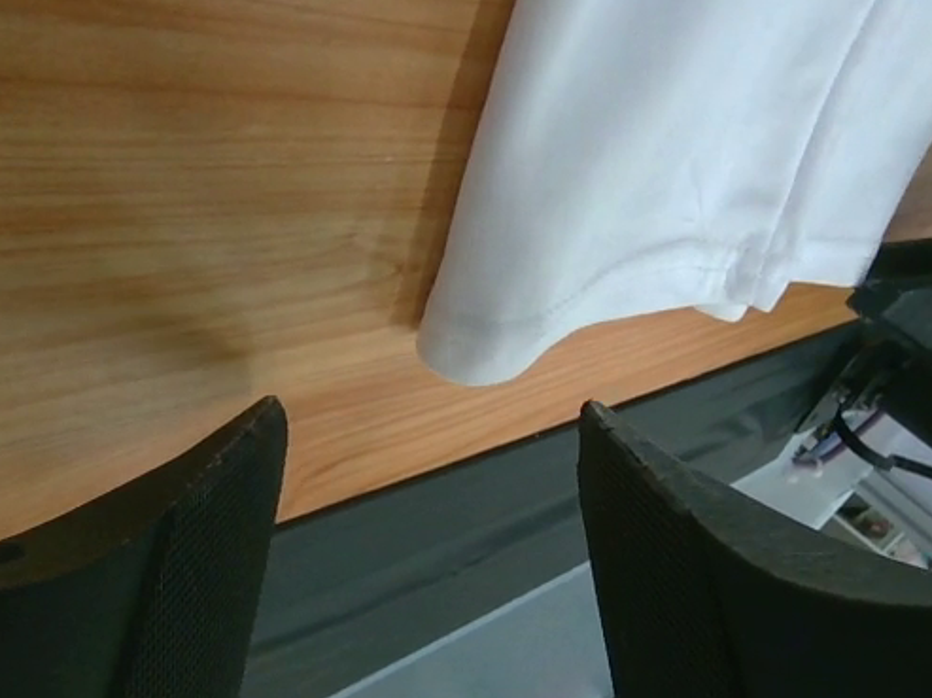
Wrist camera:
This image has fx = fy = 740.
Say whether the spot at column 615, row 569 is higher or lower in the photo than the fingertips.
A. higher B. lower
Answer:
B
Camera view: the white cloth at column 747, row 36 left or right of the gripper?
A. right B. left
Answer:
A
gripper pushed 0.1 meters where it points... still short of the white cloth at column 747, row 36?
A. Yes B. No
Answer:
B
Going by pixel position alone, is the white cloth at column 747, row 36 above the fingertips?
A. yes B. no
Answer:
A
